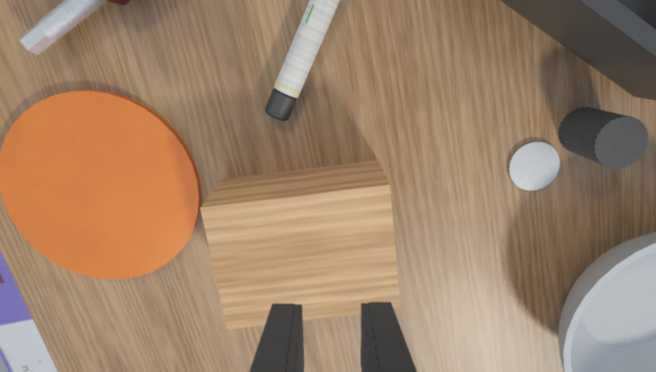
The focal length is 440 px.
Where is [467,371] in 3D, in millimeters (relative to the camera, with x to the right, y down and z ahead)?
(71, 95, 226)

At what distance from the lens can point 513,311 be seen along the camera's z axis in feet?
0.709

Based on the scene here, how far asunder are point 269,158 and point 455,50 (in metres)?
0.089

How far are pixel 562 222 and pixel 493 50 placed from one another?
3.35 inches

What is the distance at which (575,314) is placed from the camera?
0.178 metres

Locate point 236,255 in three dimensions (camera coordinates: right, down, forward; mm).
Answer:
(-34, 26, 166)

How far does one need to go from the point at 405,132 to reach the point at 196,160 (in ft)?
0.298

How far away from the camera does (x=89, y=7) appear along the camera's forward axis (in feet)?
0.533

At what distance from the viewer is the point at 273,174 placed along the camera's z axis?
0.191m

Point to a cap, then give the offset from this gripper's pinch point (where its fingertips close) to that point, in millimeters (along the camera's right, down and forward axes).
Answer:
[603,136], offset (100, -61, 36)

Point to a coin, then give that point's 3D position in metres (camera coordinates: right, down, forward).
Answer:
[533,165], at (0.089, -0.009, 0.192)

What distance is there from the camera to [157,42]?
0.178m

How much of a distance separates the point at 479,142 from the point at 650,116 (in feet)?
0.239

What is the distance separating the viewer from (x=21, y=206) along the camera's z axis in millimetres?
194

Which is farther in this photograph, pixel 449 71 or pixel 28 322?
pixel 28 322

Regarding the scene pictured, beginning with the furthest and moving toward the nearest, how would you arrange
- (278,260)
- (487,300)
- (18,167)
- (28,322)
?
(28,322), (487,300), (18,167), (278,260)

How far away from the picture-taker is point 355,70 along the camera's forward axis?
18.2 cm

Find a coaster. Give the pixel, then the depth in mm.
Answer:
(100,184), 191 mm

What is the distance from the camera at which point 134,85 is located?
0.599 feet

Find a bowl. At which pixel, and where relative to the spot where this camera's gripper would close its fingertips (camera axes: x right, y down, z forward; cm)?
(613, 312), offset (13.5, 1.8, 8.5)

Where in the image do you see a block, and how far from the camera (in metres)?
(302,242), 0.165 metres
